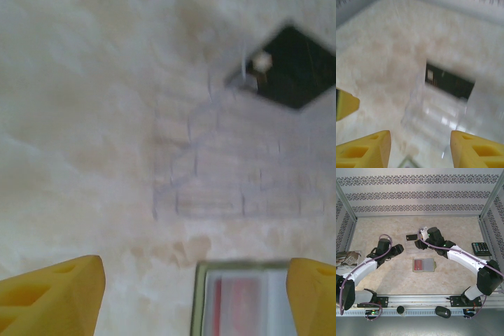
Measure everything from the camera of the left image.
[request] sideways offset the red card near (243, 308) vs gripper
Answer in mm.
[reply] 45 millimeters to the right.
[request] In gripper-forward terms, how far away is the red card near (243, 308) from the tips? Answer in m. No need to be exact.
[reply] The red card near (243, 308): 0.10 meters.
